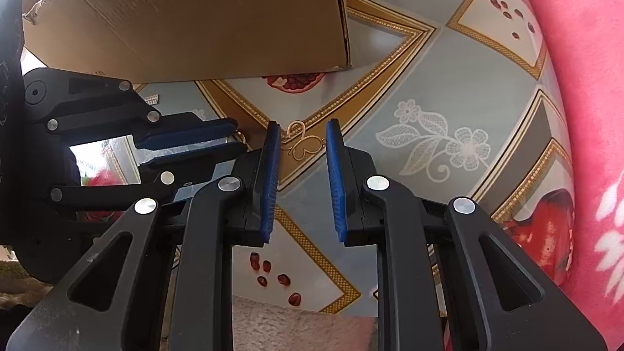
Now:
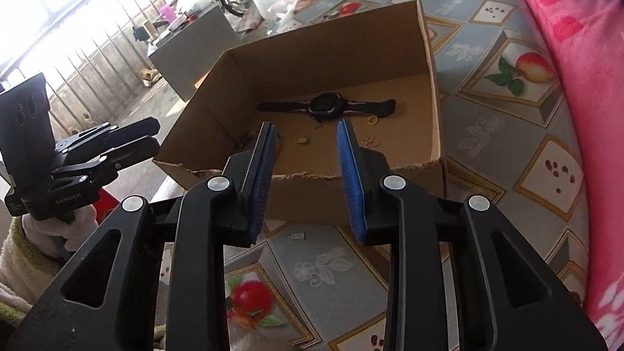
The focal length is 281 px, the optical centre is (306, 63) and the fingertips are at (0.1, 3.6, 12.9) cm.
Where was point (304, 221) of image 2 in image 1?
[161, 81]
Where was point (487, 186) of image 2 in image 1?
[408, 23]
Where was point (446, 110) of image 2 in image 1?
out of view
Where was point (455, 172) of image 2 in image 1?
[359, 7]
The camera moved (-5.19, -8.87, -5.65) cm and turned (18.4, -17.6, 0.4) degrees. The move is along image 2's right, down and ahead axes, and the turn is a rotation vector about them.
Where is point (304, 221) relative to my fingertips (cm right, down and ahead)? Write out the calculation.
In image 1: (161, 81)
Lens distortion: too large to triangulate
Depth by eye ≈ 25.5 cm
Right of the camera ≈ -0.3 cm
Down from the camera ≈ 16.3 cm
From the fingertips = (right, down, depth) − fingertips = (-0.3, 16.3, 25.5) − (0.1, 3.6, 12.9) = (-0.4, 12.7, 12.6) cm
Would closing now pinch that exact spot? no
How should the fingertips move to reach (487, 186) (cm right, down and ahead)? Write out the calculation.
In image 1: (408, 23)
Lens distortion: too large to triangulate
Depth by eye ≈ 19.9 cm
Right of the camera ≈ 16.5 cm
Down from the camera ≈ 11.3 cm
From the fingertips = (right, down, depth) − fingertips = (16.5, 11.3, 19.9) − (0.1, 3.6, 12.9) = (16.4, 7.7, 7.0) cm
Would closing now pinch that exact spot? no
